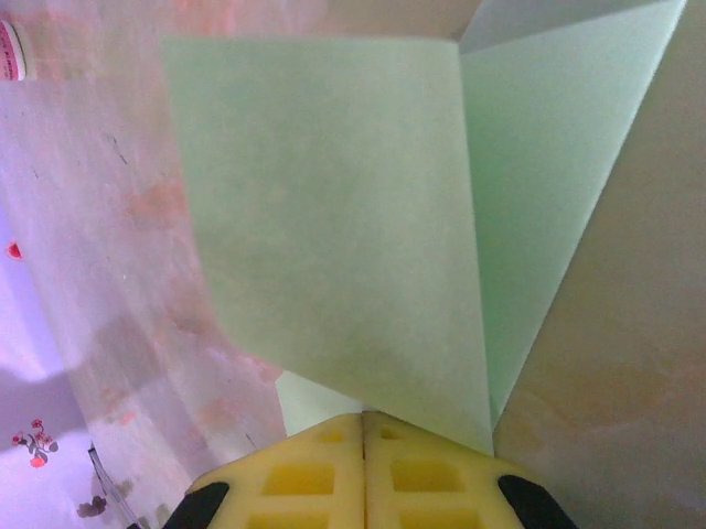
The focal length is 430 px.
Operator: Camera-to-spot at (209, 377) range?
Robot: Approx. 161 mm.
Operator: What's the camera depth reading for the spot at (397, 206)?
Robot: Approx. 69 mm.
Operator: Of the spot at (63, 184) and the spot at (286, 456), which one is farther from the camera?
Robot: The spot at (63, 184).
Operator: Range to the spot at (111, 277)?
Robot: Approx. 224 mm.
Operator: Ranking the spot at (323, 486) and the spot at (65, 192) by distance from the camera, which comes out farther?
Robot: The spot at (65, 192).
Operator: What's the straight distance from the spot at (209, 377) over to the spot at (323, 486)?
Robot: Approx. 102 mm.
